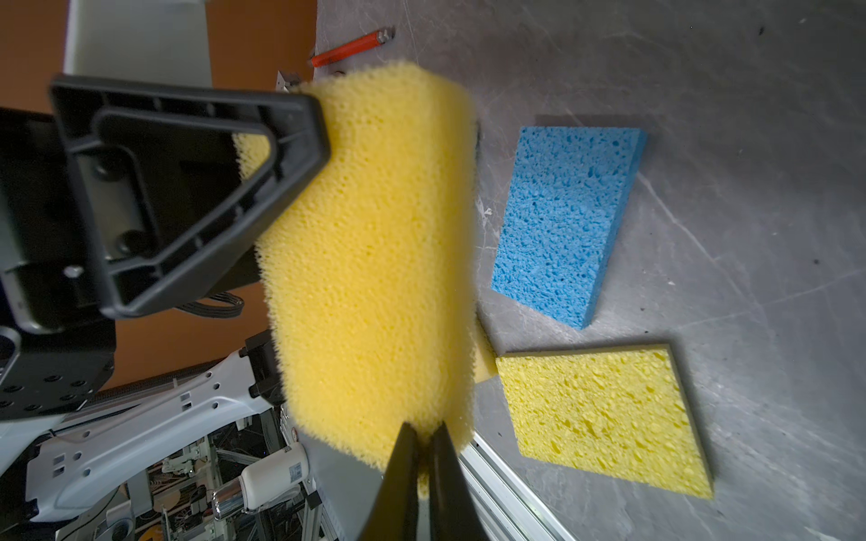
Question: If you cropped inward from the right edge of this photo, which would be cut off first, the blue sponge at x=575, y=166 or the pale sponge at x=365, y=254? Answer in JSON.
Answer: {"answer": "the blue sponge"}

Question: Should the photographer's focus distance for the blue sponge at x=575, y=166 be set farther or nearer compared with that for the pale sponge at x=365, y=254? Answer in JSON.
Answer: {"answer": "farther"}

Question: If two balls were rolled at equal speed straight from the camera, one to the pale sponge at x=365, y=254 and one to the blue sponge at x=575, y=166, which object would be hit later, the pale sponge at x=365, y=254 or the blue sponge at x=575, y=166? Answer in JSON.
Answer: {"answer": "the blue sponge"}

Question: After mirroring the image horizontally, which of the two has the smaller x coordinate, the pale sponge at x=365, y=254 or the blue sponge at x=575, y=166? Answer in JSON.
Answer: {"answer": "the blue sponge"}

